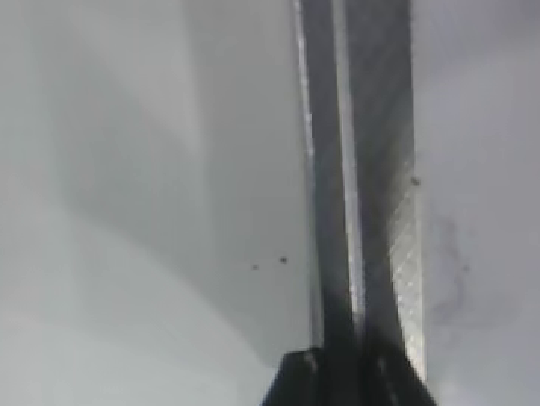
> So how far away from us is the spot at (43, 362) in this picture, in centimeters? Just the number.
12.4
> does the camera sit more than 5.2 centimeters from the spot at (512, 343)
Yes
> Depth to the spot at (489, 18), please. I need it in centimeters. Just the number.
9.8
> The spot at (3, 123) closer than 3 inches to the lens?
No
